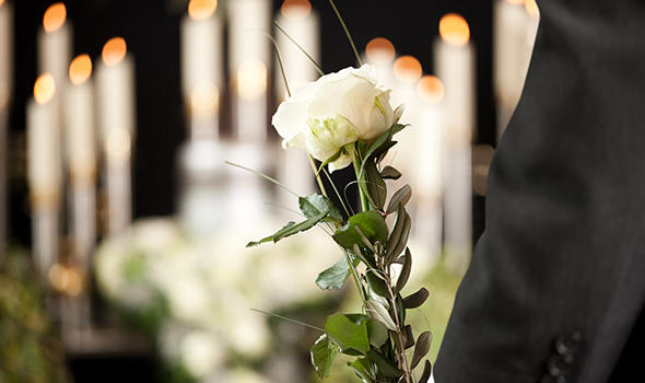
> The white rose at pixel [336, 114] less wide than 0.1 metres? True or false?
True
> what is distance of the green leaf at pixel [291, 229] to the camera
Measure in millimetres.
Approx. 742 millimetres
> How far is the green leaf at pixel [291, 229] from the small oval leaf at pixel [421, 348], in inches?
Approx. 5 inches
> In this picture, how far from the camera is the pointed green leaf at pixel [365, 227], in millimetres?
Approx. 729 millimetres
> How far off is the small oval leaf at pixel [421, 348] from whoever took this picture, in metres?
Approx. 0.75 metres
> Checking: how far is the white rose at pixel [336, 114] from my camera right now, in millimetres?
Approx. 741 millimetres
